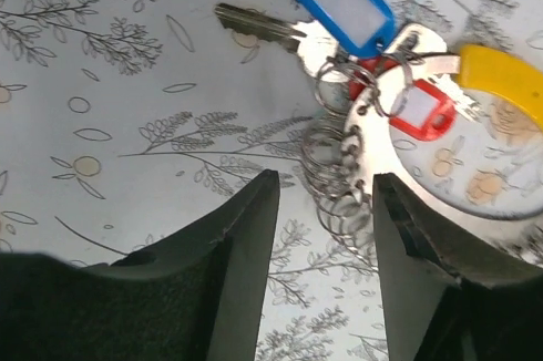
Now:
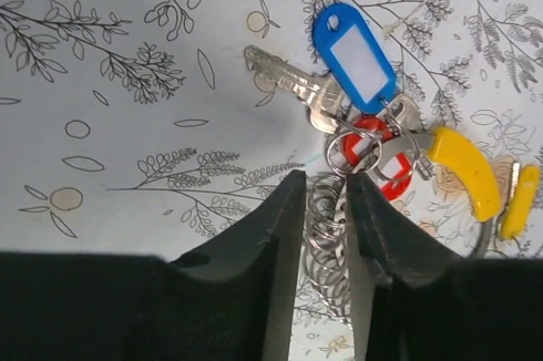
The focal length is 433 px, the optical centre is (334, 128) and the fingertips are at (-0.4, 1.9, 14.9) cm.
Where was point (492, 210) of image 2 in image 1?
out of view
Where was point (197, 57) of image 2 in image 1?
[168, 23]
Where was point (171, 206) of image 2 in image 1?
[181, 168]
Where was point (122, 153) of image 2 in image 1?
[123, 122]
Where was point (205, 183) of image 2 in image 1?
[209, 144]
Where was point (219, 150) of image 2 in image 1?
[215, 110]
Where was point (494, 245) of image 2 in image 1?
out of view
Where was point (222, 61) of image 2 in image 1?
[194, 23]
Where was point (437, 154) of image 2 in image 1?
[466, 78]
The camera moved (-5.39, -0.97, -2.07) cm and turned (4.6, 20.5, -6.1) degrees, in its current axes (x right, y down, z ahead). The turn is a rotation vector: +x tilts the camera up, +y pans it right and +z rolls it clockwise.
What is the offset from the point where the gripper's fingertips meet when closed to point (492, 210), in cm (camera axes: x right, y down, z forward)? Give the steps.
Match in image 1: out of view, so can't triangulate
Depth ~ 24.2 cm
Right of the camera = (x - centre x) * depth / focal length = (492 - 334) * 24.2 / 433 = 8.8 cm
Down from the camera = (y - centre y) * depth / focal length = (210 - 128) * 24.2 / 433 = 4.6 cm
Offset = (right, down, depth) - fingertips = (8.8, 4.6, 24.2) - (-0.4, 1.9, 14.9) = (9.2, 2.7, 9.3) cm
Between the fingers? no
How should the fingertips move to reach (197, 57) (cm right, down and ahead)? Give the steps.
Match in image 1: (168, 23)
Lens distortion: small
Without the rotation = (168, 23) rotated by (-4.6, -20.5, 6.1) degrees = (-27, 9)
Disparity in x = -27 - 197 = -224 px
Pixels from centre = -27 - 334 = -361 px
Depth = (focal length * move right - pixels from centre * move ahead) / disparity = (433 * (-5.39) - (-361) * (-2.07)) / (-224) = (-2333.87 - 747.27) / (-224) = -3081.14 / (-224) = 13.8 cm
Right of the camera = (x - centre x) * depth / focal length = (197 - 334) * 13.8 / 433 = -4.4 cm
Down from the camera = (y - centre y) * depth / focal length = (57 - 128) * 13.8 / 433 = -2.3 cm
Offset = (right, down, depth) - fingertips = (-4.4, -2.3, 13.8) - (-0.4, 1.9, 14.9) = (-4.0, -4.2, -1.1) cm
Between the fingers? no
